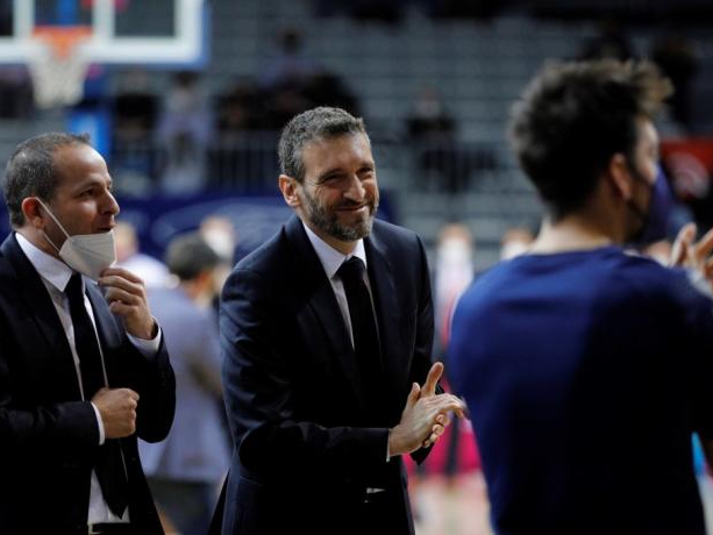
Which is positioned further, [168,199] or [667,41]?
[667,41]

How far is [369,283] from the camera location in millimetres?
3460

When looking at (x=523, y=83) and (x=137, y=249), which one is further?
(x=523, y=83)

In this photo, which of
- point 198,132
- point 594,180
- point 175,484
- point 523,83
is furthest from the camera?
point 523,83

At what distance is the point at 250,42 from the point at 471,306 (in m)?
17.6

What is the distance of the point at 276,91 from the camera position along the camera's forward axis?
1636 centimetres

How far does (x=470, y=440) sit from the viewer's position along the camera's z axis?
1172 cm

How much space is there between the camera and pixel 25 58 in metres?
13.1

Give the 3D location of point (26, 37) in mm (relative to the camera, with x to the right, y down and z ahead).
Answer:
(-3483, -2422, 13127)

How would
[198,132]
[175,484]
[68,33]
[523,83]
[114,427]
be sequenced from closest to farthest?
[114,427]
[175,484]
[68,33]
[198,132]
[523,83]

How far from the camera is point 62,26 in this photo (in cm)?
1317

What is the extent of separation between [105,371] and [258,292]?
0.46 meters

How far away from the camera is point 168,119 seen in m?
15.7

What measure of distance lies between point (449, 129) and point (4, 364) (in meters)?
13.8

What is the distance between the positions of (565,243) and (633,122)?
0.27 meters

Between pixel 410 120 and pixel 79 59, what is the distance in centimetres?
504

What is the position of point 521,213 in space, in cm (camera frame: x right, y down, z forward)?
(221, -72, 1671)

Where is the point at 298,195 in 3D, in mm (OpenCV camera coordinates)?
(-159, -196, 3422)

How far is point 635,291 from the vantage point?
234cm

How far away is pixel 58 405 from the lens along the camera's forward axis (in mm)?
3096

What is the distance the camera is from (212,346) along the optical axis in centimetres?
581

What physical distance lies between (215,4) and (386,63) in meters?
3.11

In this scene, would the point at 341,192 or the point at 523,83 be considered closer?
the point at 341,192
